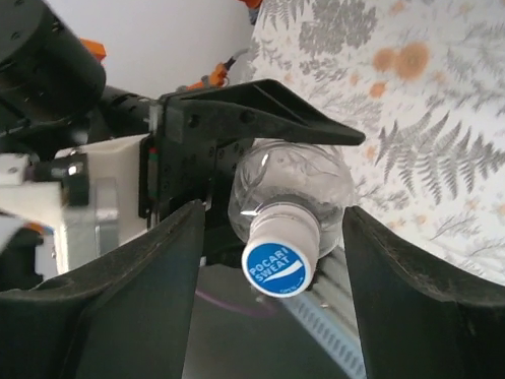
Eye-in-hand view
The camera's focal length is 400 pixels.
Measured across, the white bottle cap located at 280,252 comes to 28 mm.
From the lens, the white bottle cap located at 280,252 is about 155 mm away.
